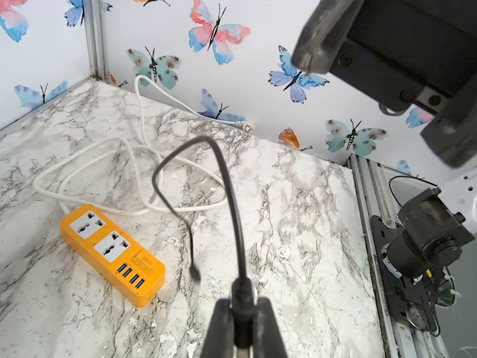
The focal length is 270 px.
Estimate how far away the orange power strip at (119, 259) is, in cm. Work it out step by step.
Physical size ~ 16.2 cm
Edges: (69, 214), (156, 292)
Size in pixels = sqrt((156 - 69)**2 + (292 - 214)**2) = 117 px
Distance = focal length * physical size / size in pixels = 270 * 16.2 / 117 = 37.4 cm
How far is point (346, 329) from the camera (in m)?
0.393
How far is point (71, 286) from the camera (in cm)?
34.7
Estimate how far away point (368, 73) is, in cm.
14.9
